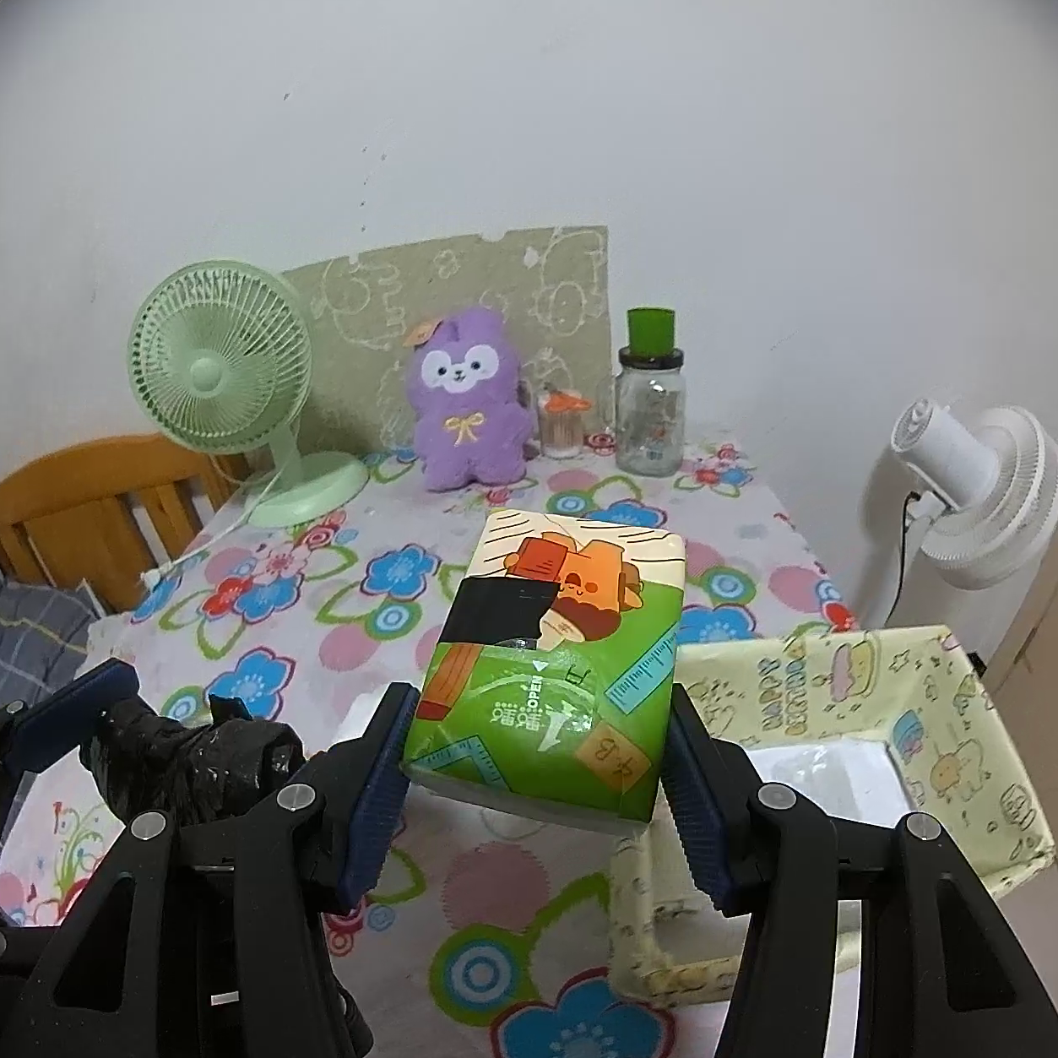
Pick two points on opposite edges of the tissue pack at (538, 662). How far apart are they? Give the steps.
Real size ≈ 5.1 cm
Edge pixels: (436, 642), (670, 689)
Size in the image = √((670 - 436)² + (689 - 642)²) = 239 px
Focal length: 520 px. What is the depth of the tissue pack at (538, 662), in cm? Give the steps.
Distance from the camera = focal length × real size / size in the image = 520 × 5.1 / 239 = 11.1 cm
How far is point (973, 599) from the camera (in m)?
0.884
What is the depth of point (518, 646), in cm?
11.0
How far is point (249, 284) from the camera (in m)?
0.385
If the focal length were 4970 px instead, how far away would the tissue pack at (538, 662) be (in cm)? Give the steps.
Distance from the camera = focal length × real size / size in the image = 4970 × 5.1 / 239 = 106.1 cm
